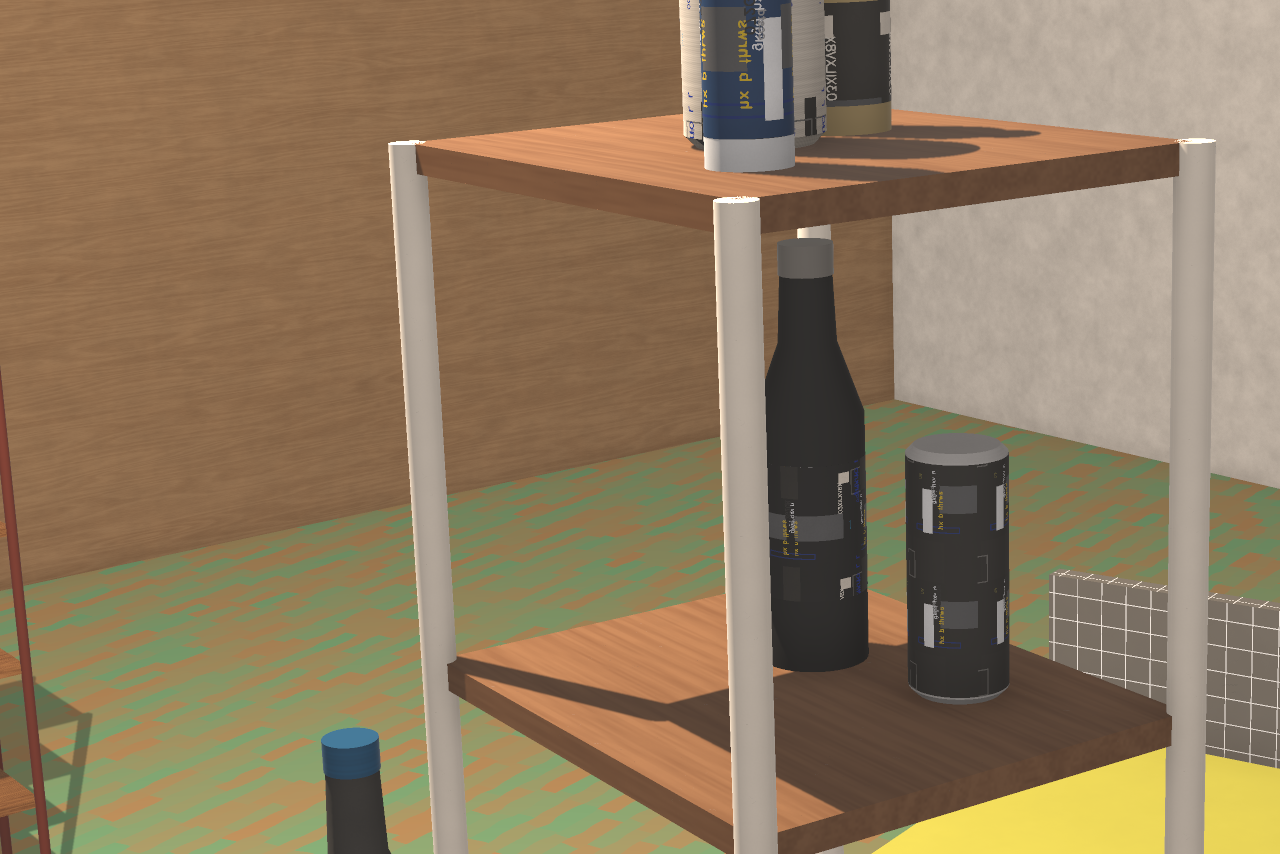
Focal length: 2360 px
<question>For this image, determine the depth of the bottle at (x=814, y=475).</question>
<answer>126 cm</answer>
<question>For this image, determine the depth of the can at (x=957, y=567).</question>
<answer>120 cm</answer>
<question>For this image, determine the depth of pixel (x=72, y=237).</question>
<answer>471 cm</answer>
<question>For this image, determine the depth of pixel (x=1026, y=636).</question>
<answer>422 cm</answer>
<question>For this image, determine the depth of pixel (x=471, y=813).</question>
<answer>353 cm</answer>
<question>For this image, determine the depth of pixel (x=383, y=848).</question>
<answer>124 cm</answer>
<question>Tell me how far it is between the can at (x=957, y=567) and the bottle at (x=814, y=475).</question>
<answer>10 cm</answer>
